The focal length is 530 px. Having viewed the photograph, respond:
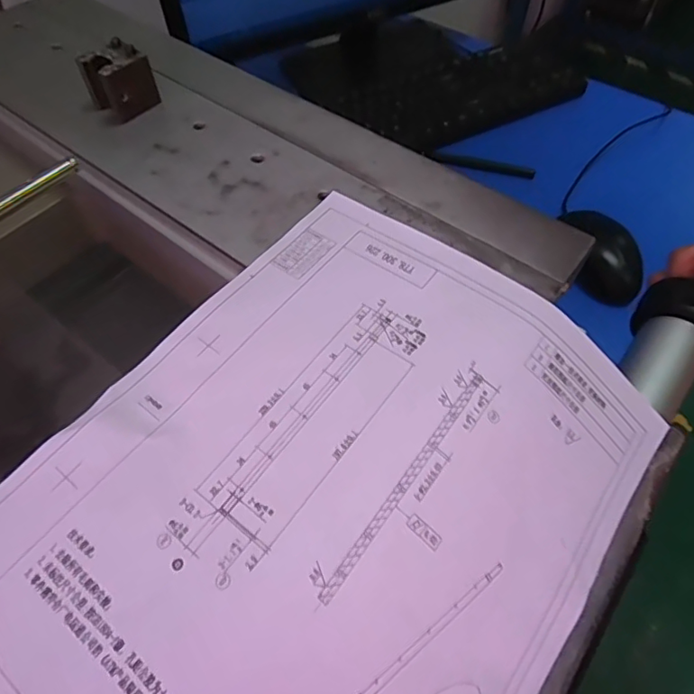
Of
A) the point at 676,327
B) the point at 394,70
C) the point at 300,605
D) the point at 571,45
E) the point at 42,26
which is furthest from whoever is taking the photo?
the point at 571,45

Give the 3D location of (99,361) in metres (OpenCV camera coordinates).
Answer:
(-0.108, 0.006, 0.229)

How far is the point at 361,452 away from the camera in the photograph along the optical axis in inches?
8.06

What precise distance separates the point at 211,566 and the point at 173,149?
235 mm

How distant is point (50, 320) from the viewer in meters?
0.239

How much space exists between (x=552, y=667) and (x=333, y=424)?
12.3 centimetres

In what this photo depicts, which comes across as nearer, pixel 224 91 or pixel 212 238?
pixel 212 238

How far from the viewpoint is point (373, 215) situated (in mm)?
275

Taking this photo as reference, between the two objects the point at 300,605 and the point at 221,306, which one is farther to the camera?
the point at 221,306

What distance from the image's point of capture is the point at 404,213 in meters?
0.278

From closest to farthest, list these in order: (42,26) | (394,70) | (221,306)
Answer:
(221,306) < (42,26) < (394,70)

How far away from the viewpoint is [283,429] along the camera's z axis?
21.0 cm

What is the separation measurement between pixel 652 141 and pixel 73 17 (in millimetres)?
611

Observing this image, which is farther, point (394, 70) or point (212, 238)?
point (394, 70)

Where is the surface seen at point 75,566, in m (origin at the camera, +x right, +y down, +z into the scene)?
(-0.094, 0.076, 0.182)

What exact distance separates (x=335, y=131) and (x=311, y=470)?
21.0 centimetres

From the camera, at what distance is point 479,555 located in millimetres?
203

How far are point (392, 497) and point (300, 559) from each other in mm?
40

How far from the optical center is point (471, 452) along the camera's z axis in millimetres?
211

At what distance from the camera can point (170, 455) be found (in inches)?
8.02

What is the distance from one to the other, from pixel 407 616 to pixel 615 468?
0.386ft

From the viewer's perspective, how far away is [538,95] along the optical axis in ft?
2.087

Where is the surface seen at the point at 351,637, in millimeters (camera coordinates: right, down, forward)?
(2, 96, 177)
